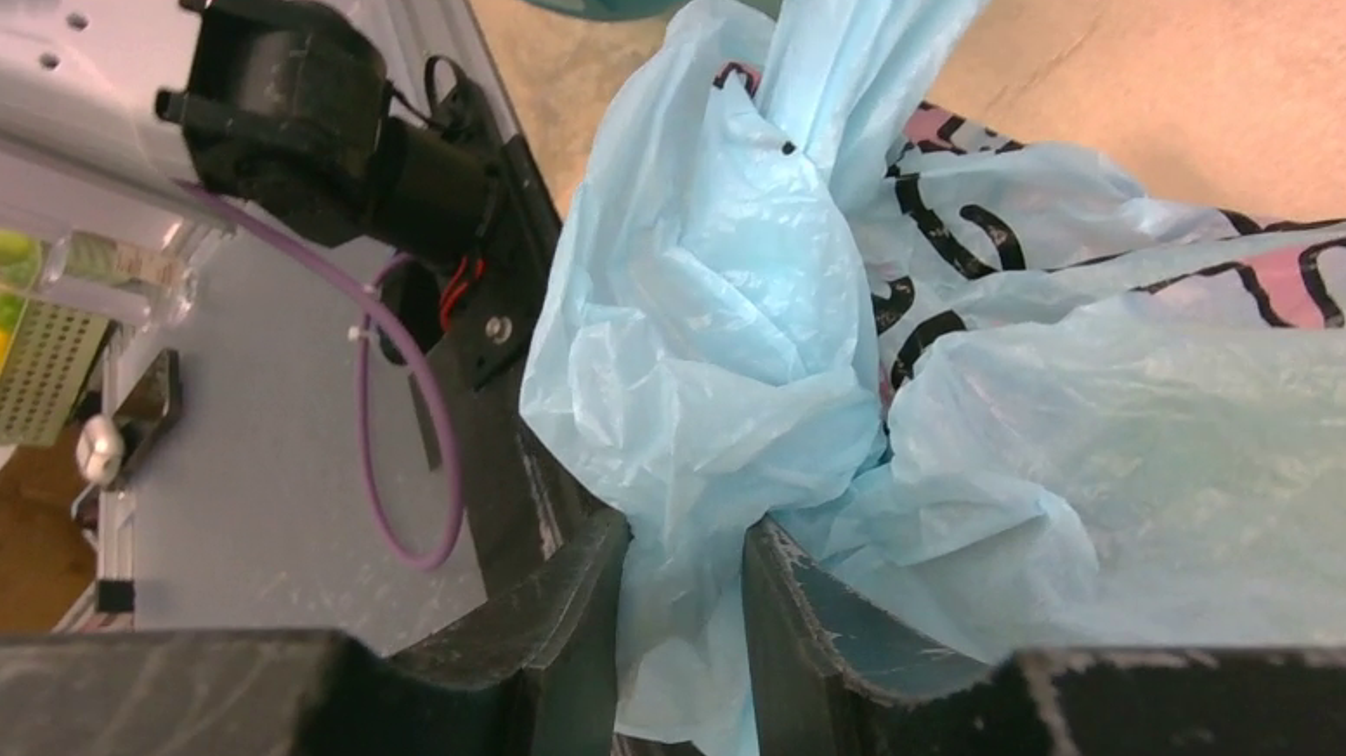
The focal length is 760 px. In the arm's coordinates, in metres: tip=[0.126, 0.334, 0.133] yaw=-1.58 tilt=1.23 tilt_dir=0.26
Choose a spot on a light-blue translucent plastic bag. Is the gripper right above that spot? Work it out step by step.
Light-blue translucent plastic bag: pixel (845, 267)
Where the gripper would land: (911, 578)
Error right in the picture ≈ 0.039 m (measured parallel to the ground, though from here the point appears left of the landing spot)
Error up in the picture ≈ 0.044 m
Picture right, in the arm's axes = (cos(yaw), sin(yaw)) = (cos(-1.58), sin(-1.58)) = (-0.009, -1.000)
Picture up, in the arm's axes = (-sin(yaw), cos(yaw)) = (1.000, -0.009)
Move = error right × picture right + error up × picture up = 0.039 × (-0.009, -1.000) + 0.044 × (1.000, -0.009) = (0.044, -0.039) m
Goal = tip + move = (0.126, 0.334) + (0.044, -0.039) = (0.170, 0.295) m
Length of the move = √(0.044² + (-0.039)²) = 0.059 m
Lined up (within 0.02 m)? 0.059 ≥ 0.02, so no
